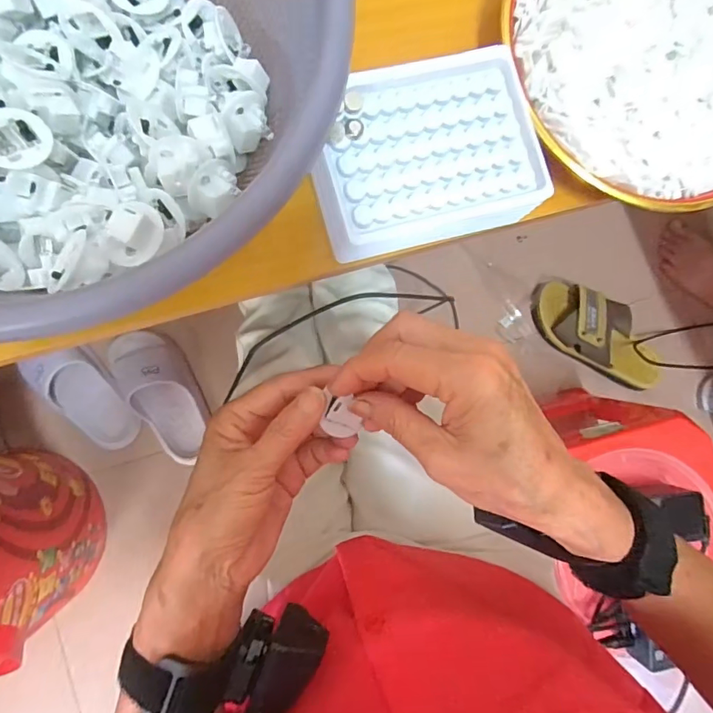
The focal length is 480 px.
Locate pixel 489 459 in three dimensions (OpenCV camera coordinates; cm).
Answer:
(5.8, 4.5, 20.8)

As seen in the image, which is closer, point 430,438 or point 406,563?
point 430,438

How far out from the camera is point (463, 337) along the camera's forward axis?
226 mm

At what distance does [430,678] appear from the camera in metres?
0.265

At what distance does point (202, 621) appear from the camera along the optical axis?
23.6 centimetres

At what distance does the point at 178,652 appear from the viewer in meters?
0.231

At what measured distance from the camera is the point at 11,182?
23.0 centimetres

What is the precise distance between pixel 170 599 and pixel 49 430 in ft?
2.125

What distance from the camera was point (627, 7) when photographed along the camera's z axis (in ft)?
1.021

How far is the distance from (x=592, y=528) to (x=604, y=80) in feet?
0.945

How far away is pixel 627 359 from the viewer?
855 millimetres

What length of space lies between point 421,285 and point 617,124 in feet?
1.707

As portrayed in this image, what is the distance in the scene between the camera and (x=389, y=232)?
0.912ft

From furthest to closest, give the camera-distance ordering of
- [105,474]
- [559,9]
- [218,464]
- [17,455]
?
[105,474]
[17,455]
[559,9]
[218,464]

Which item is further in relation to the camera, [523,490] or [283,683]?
[283,683]

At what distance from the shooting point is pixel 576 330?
2.712 ft

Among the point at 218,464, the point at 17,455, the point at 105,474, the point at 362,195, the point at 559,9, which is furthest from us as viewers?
the point at 105,474

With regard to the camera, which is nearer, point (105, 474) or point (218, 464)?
point (218, 464)

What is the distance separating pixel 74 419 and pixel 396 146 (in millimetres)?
679

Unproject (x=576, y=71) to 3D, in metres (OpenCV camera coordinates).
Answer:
(0.145, -0.187, 0.313)

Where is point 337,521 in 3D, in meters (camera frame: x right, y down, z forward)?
(-0.017, 0.151, 0.435)

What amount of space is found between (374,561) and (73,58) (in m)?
0.356

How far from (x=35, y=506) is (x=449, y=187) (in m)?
0.592
